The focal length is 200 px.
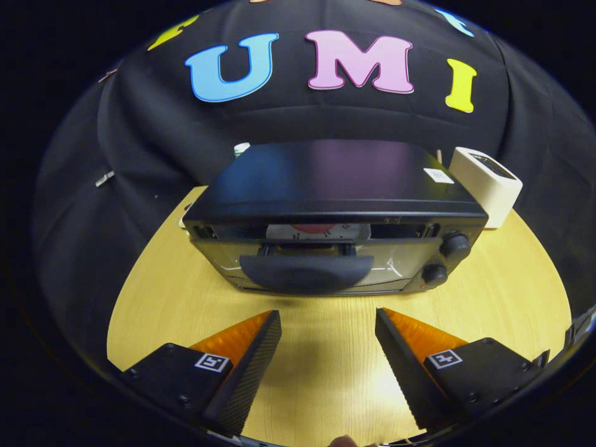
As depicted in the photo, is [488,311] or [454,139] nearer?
[488,311]

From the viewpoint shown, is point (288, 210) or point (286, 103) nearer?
point (288, 210)

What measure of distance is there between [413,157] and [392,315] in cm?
23.8

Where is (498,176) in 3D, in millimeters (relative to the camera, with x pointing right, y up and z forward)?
(397, 120, 248)

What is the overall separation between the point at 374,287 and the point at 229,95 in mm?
758

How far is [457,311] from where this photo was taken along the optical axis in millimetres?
201

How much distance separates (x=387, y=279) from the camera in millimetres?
221

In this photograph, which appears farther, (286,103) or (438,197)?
(286,103)

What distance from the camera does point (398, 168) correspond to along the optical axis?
8.33 inches

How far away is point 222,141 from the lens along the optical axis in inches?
26.31

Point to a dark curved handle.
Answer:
(305, 273)

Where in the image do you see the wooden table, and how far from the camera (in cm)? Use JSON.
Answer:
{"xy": [175, 298], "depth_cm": 31.8}

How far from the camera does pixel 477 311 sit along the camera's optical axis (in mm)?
186

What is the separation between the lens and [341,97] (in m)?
0.537

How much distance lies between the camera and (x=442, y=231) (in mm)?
155

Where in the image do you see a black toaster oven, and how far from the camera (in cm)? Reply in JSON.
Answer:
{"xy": [330, 180], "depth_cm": 20.2}

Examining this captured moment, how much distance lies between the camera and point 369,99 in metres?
0.528

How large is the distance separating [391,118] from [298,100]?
0.323m

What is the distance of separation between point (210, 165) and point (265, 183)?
647 mm

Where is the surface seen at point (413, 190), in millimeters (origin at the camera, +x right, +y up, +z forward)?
(110, 39, 173)
